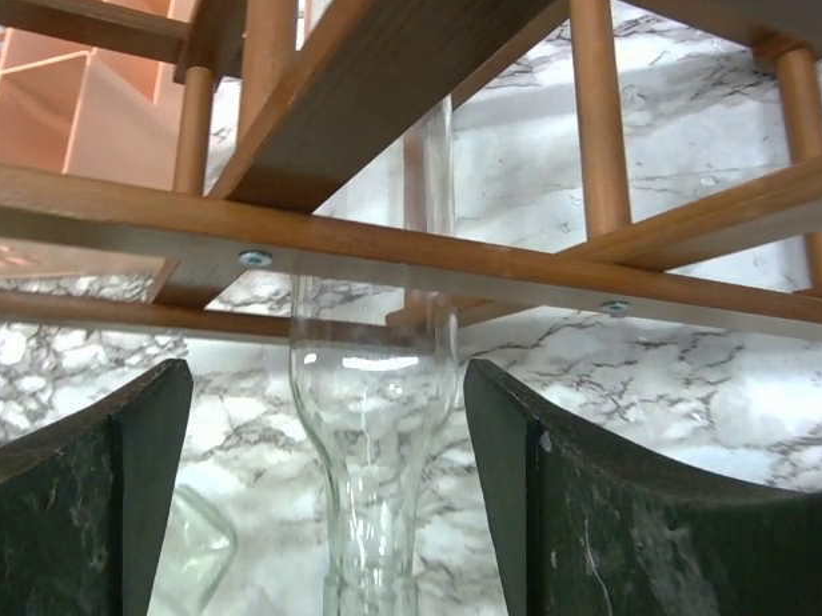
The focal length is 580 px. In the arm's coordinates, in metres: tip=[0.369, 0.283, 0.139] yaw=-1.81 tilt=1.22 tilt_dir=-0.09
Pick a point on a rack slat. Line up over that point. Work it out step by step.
Rack slat: pixel (376, 70)
Going straight down, the gripper lands at: (351, 382)
Gap right in the picture ≈ 0.040 m
Gap up in the picture ≈ 0.026 m
Picture right, in the arm's axes = (cos(yaw), sin(yaw)) = (cos(-1.81), sin(-1.81)) = (-0.237, -0.972)
Picture up, in the arm's axes = (-sin(yaw), cos(yaw)) = (0.972, -0.237)
Move = gap right × picture right + gap up × picture up = 0.040 × (-0.237, -0.972) + 0.026 × (0.972, -0.237) = (0.016, -0.045) m
Goal = tip + move = (0.369, 0.283) + (0.016, -0.045) = (0.385, 0.238) m
Length of the move = √(0.016² + (-0.045)²) = 0.048 m
Lined up before the move (within 0.02 m)? 0.048 ≥ 0.02, so no
